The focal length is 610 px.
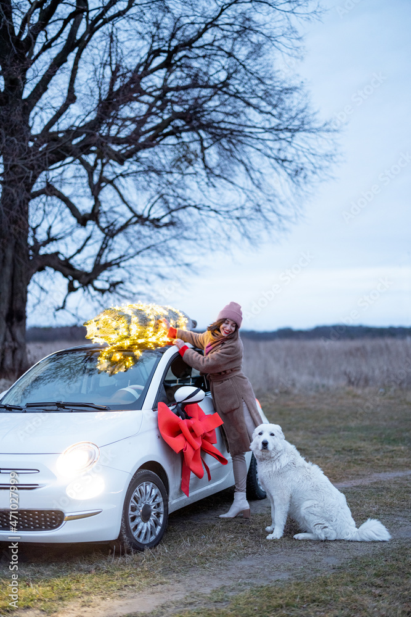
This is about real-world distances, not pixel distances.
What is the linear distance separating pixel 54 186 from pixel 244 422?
20.0 ft

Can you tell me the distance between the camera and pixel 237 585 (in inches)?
159

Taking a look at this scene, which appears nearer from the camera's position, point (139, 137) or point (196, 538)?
point (196, 538)

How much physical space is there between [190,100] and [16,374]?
19.9 ft

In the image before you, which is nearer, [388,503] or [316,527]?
[316,527]

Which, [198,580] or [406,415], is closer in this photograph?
[198,580]

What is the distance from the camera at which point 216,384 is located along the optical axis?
605 cm

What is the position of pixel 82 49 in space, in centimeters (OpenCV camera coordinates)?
(-221, -466, 1101)

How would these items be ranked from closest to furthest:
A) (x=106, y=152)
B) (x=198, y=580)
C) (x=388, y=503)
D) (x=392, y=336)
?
(x=198, y=580) → (x=388, y=503) → (x=106, y=152) → (x=392, y=336)

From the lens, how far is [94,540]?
4.31 meters

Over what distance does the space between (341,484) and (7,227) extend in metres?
6.69

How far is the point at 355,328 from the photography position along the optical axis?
96.8 feet

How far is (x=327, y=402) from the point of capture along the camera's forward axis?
15789 millimetres

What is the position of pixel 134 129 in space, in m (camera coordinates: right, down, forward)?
(-1.25, -3.12, 10.70)

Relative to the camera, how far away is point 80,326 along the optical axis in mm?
12422

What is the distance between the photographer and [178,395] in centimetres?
521

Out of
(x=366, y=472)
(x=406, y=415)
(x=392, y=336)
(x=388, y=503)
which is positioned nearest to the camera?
(x=388, y=503)

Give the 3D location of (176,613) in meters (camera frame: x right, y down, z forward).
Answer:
(-0.17, 1.79, 3.59)

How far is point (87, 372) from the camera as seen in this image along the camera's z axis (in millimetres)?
5574

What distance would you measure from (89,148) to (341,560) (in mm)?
8179

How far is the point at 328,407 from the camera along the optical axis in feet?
49.2

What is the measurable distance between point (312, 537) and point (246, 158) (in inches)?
357

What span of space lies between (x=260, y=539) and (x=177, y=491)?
2.65 feet
